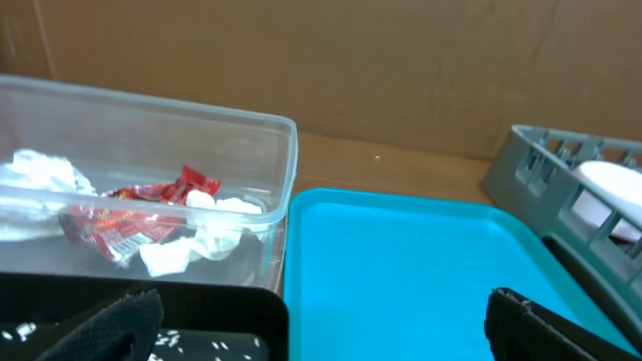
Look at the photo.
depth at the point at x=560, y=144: 522 millimetres
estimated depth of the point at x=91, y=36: 540 millimetres
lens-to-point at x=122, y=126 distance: 377 millimetres
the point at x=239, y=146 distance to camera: 390 millimetres
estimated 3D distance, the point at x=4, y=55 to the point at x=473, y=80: 768 millimetres
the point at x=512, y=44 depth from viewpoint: 534 millimetres
